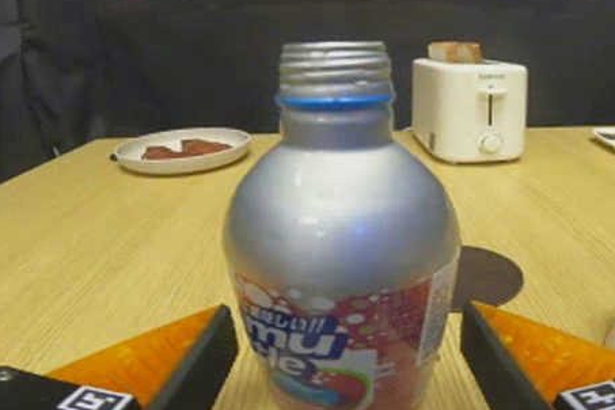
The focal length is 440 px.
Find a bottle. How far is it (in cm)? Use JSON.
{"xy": [341, 251], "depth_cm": 10.5}
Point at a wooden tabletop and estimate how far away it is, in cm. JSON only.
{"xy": [52, 265], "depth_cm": 29.0}
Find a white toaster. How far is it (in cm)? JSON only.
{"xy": [469, 109], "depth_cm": 51.2}
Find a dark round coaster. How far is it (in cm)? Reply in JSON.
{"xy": [492, 276], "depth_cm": 26.7}
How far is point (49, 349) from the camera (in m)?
0.193
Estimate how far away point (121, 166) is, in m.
0.562
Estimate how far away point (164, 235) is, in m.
0.348
